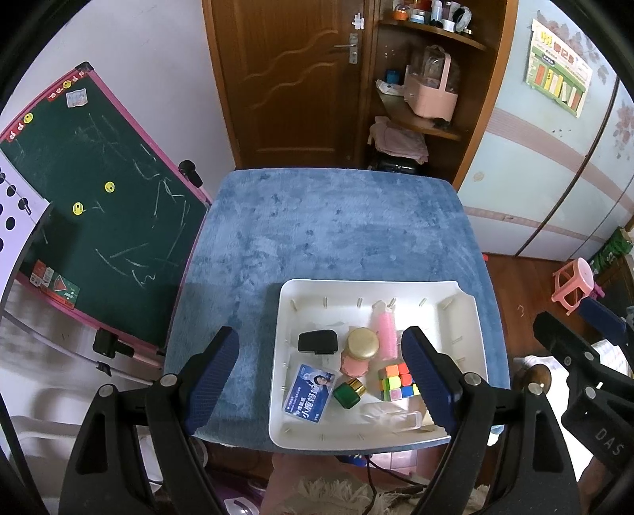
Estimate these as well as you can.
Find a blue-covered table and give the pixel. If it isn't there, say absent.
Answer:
[340, 229]
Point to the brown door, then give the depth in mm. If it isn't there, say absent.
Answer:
[285, 79], 1067 mm
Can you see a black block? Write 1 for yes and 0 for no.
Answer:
1
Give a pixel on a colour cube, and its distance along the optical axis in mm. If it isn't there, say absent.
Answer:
[398, 382], 303 mm
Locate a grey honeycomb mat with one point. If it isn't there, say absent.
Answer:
absent
